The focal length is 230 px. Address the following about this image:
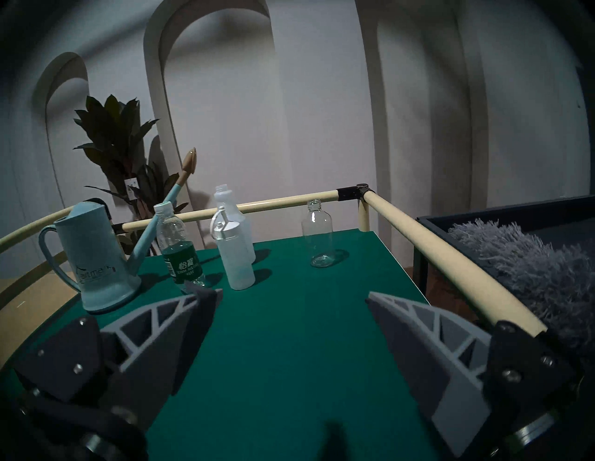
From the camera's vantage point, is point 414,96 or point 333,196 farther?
point 414,96

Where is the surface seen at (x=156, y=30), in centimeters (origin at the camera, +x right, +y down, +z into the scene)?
(-92.3, -133.5, 119.8)

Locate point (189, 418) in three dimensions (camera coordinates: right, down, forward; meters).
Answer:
(-0.112, 0.201, 0.204)

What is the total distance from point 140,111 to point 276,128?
34.78 inches

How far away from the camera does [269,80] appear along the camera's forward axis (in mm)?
1390

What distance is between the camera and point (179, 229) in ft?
1.363

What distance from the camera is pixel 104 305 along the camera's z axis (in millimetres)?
408

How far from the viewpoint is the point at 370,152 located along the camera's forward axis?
1353 millimetres

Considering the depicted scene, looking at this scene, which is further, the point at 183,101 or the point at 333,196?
the point at 183,101

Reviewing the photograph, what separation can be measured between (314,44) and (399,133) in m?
0.801

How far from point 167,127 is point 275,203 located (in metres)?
1.332

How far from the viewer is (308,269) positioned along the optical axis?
1.530ft

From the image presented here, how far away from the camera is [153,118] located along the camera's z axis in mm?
1285

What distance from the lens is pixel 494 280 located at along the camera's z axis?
6.33 inches

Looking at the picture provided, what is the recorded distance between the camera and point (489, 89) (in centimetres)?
118.2

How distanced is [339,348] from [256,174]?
4.790ft

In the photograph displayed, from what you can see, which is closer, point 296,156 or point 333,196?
point 333,196

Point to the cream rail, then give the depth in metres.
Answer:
(444, 260), 0.213 metres
